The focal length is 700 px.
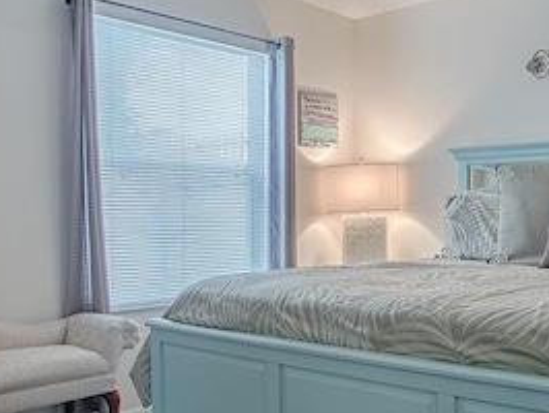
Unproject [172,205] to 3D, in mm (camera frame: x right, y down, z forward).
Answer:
(-563, 2, 4248)

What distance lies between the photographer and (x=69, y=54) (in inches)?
149

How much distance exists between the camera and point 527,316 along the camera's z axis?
1.75 metres

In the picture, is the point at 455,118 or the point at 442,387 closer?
the point at 442,387

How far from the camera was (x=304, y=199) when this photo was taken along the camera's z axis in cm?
486

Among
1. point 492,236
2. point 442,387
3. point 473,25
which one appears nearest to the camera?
point 442,387

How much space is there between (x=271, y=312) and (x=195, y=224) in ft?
6.38

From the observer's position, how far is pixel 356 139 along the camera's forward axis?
5.24 meters

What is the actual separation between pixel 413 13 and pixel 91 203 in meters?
2.57

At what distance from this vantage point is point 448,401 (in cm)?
185

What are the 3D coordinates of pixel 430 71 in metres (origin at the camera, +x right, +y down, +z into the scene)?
(1.08, -0.93, 4.78)

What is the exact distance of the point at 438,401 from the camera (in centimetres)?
188

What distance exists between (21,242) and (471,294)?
236cm

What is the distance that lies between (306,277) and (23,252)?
1.60 m

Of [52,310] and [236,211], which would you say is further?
[236,211]

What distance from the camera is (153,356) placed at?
295 cm

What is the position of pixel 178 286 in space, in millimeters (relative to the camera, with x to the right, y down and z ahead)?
(-535, 470, 4250)

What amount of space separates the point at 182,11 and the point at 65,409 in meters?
2.26

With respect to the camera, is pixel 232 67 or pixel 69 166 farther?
pixel 232 67

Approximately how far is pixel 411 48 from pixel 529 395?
3628 mm

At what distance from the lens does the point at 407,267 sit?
125 inches

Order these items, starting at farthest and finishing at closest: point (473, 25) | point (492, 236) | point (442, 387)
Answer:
point (473, 25), point (492, 236), point (442, 387)

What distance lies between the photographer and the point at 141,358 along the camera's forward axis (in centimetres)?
308
